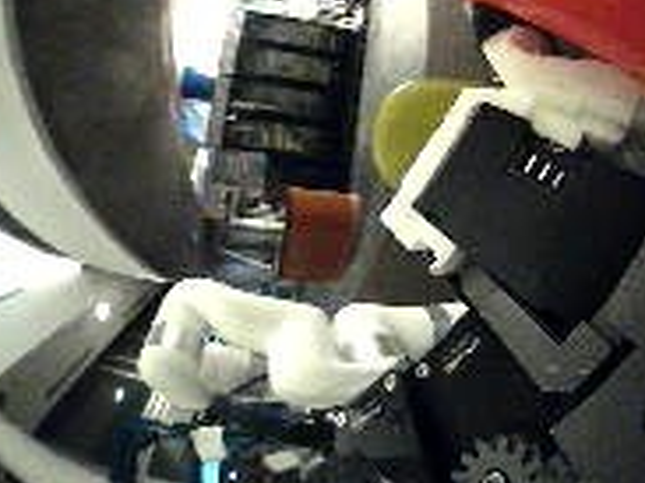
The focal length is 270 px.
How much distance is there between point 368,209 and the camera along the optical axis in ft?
9.35

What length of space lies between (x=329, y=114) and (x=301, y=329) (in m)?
3.50

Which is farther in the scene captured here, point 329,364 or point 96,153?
point 96,153

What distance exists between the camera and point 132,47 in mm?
1416

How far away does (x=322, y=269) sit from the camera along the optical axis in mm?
3277

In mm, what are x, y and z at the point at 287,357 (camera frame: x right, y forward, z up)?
(-46, 348, -153)

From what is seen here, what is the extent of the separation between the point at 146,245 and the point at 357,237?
2.33 m

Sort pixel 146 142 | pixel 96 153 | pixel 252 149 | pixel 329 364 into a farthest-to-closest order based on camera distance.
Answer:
pixel 252 149
pixel 146 142
pixel 96 153
pixel 329 364

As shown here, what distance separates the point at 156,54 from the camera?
178.3 cm

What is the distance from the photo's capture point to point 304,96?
321.0cm

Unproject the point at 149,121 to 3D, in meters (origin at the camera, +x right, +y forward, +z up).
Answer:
(-1.674, 2.122, 1.044)

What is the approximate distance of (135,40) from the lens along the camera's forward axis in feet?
4.65

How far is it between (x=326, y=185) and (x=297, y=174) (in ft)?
1.36

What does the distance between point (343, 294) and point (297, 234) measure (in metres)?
1.10

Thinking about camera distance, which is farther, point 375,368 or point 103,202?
point 103,202

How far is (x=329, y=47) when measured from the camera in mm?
2869

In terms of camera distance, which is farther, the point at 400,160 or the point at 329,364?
the point at 400,160

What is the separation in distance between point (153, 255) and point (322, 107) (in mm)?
2831

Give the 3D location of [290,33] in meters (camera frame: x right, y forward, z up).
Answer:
(-0.445, 2.716, 2.583)

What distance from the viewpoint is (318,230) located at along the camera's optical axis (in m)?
2.93

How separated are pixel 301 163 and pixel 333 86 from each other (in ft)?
3.75

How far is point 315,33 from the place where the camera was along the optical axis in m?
2.75

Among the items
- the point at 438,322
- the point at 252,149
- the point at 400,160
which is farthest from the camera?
the point at 252,149
